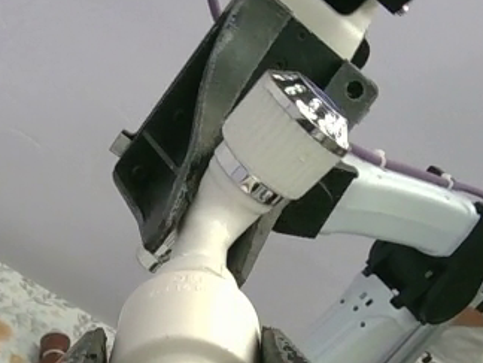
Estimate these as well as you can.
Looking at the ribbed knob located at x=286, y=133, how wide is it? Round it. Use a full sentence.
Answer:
The ribbed knob located at x=286, y=133 measures 4 centimeters across.
